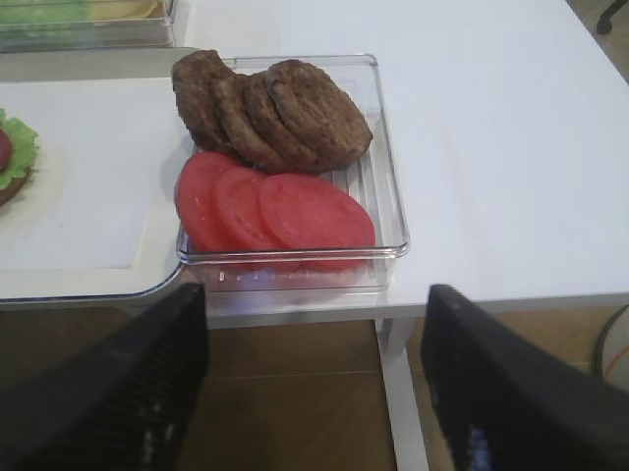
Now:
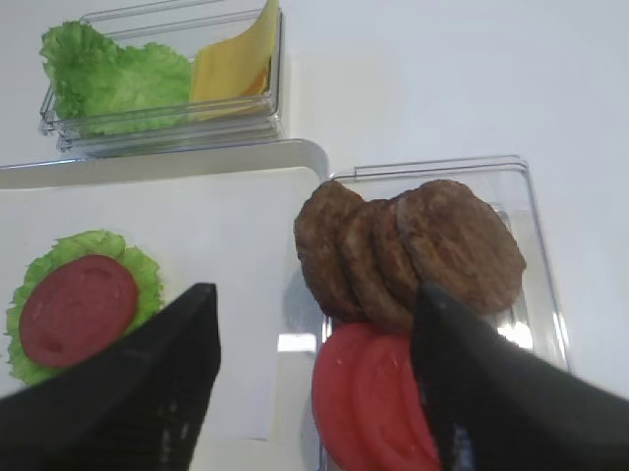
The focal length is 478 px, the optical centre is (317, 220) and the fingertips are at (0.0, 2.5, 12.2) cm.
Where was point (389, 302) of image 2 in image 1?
[253, 135]
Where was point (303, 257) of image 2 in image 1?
[177, 88]
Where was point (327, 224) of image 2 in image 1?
[203, 75]
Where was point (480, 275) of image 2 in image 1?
[331, 125]
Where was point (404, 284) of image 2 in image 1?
[266, 118]
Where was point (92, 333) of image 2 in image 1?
out of view
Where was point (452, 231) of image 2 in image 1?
[312, 96]
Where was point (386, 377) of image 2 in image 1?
[246, 190]
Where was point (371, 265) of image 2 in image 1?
[240, 108]
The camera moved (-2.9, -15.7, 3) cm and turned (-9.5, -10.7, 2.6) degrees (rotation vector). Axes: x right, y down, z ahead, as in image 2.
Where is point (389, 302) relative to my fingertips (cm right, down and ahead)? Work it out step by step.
Same point in image 1: (253, 135)
Lens distortion: small
Corrected for the turn = (253, 135) rotated by (9.5, 10.7, -2.6) degrees = (336, 52)
Shift in y = 52 - 302 = -250 px
Pixels from centre = 52 - 220 = -168 px
Depth = (focal length · move down - pixels from centre · move ahead) / shift = (478 · (-15.7) - (-168) · 3) / (-250) = (-7504.6 - (-504)) / (-250) = -7000.6 / (-250) = 28.0 cm
Right of the camera = (x - centre x) · depth / focal length = (389 - 317) · 28.0 / 478 = 4.2 cm
Down from the camera = (y - centre y) · depth / focal length = (302 - 220) · 28.0 / 478 = 4.8 cm
Offset = (right, down, depth) - fingertips = (4.2, 4.8, 28.0) - (0.0, 2.5, 12.2) = (4.2, 2.3, 15.8) cm
Is that point where the fingertips would close? no
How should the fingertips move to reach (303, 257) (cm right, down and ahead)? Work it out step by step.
Same point in image 1: (177, 88)
Lens distortion: small
Corrected for the turn = (177, 88) rotated by (9.5, 10.7, -2.6) degrees = (257, 9)
Shift in y = 9 - 257 = -248 px
Pixels from centre = 9 - 220 = -211 px
Depth = (focal length · move down - pixels from centre · move ahead) / shift = (478 · (-15.7) - (-211) · 3) / (-248) = (-7504.6 - (-633)) / (-248) = -6871.6 / (-248) = 27.7 cm
Right of the camera = (x - centre x) · depth / focal length = (303 - 317) · 27.7 / 478 = -0.8 cm
Down from the camera = (y - centre y) · depth / focal length = (257 - 220) · 27.7 / 478 = 2.1 cm
Offset = (right, down, depth) - fingertips = (-0.8, 2.1, 27.7) - (0.0, 2.5, 12.2) = (-0.8, -0.4, 15.5) cm
Is that point where the fingertips would close? no
